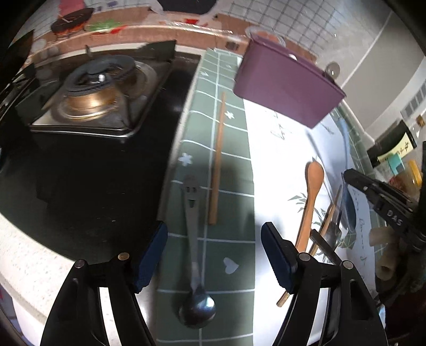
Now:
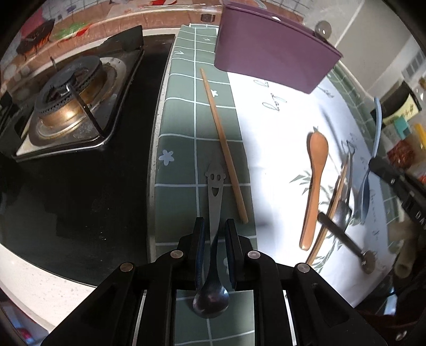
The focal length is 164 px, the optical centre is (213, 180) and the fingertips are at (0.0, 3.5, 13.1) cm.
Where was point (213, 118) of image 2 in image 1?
[227, 136]
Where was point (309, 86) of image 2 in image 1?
[312, 121]
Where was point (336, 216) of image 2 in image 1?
[326, 235]
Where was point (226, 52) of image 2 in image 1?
[245, 81]
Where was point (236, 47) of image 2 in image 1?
[255, 79]
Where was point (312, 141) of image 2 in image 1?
[310, 169]
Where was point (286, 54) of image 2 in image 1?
[297, 91]
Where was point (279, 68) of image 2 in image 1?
[288, 102]
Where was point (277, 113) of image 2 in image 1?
[282, 141]
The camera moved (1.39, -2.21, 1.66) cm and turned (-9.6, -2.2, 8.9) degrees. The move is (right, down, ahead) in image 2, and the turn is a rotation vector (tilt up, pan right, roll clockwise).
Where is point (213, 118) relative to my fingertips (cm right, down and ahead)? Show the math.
In image 1: (227, 136)
Lens distortion: too large to triangulate
Estimated depth ≈ 16.6 cm
Right of the camera ≈ 0.0 cm
Down from the camera ≈ -6.6 cm
Offset = (right, down, depth) − fingertips = (0.0, -6.6, 16.6) − (0.0, 3.5, 13.1) = (0.0, -10.1, 3.5) cm
Between the fingers? no
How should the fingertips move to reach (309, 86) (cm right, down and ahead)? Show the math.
In image 1: (312, 121)
Lens distortion: too large to triangulate
Estimated depth ≈ 21.0 cm
Right of the camera ≈ 16.2 cm
Down from the camera ≈ -15.9 cm
Offset = (right, down, depth) − fingertips = (16.2, -15.9, 21.0) − (0.0, 3.5, 13.1) = (16.2, -19.4, 7.9) cm
Between the fingers? no
